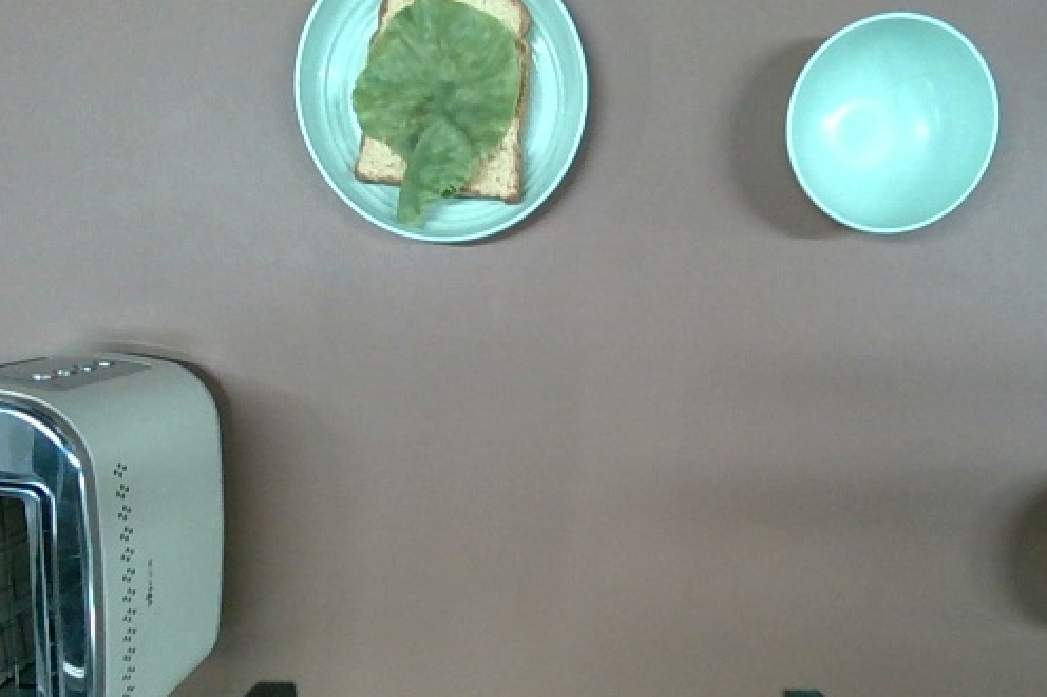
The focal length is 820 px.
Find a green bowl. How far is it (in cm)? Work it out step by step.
Location: (891, 119)
Edge pixels: (891, 13), (891, 233)
Span in pixels = 233 − 13 = 220 px
Actual span ≈ 13.6 cm
Depth = focal length × actual span ÷ span in pixels = 820 × 13.6 ÷ 220 = 50.7 cm
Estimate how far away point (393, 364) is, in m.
0.613
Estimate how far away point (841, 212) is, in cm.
54.2
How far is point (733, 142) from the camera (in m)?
0.576
